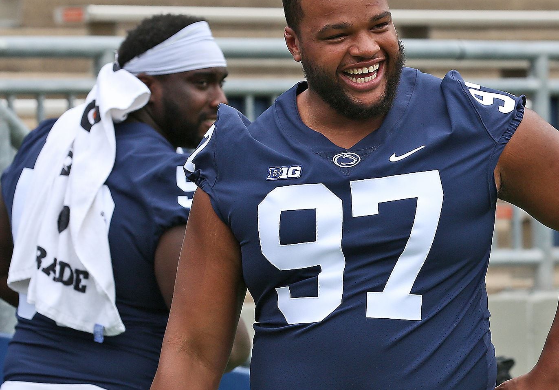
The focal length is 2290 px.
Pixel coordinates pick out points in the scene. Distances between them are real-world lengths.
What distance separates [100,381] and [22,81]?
346 cm

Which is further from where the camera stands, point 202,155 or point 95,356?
point 95,356

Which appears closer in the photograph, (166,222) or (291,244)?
(291,244)

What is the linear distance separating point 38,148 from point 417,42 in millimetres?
4025

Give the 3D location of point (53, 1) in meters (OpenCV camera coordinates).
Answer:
(-1.68, -1.43, 17.09)

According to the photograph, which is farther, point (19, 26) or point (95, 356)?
point (19, 26)

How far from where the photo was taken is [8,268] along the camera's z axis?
6272 millimetres

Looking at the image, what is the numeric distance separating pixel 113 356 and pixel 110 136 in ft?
1.79

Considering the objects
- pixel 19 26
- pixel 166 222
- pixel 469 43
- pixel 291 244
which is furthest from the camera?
pixel 19 26

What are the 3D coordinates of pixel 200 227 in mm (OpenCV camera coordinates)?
(-150, 62, 4370)

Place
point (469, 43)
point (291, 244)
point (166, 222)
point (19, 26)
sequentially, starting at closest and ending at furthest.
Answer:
point (291, 244), point (166, 222), point (469, 43), point (19, 26)

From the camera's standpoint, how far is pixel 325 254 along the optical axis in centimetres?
410

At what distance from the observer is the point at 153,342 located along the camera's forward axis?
218 inches

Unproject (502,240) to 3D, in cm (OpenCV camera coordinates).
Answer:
(125, 26, 1285)

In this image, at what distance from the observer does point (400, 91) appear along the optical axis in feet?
14.3

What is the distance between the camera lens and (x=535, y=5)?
19.4 meters

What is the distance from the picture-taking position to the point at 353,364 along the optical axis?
4062 millimetres

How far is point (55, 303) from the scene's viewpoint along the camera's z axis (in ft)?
17.9

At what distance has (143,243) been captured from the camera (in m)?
5.38

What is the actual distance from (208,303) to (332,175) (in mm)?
443

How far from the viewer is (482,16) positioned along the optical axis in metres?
18.0

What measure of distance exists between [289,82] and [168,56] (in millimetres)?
3707

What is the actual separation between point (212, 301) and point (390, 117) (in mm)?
506
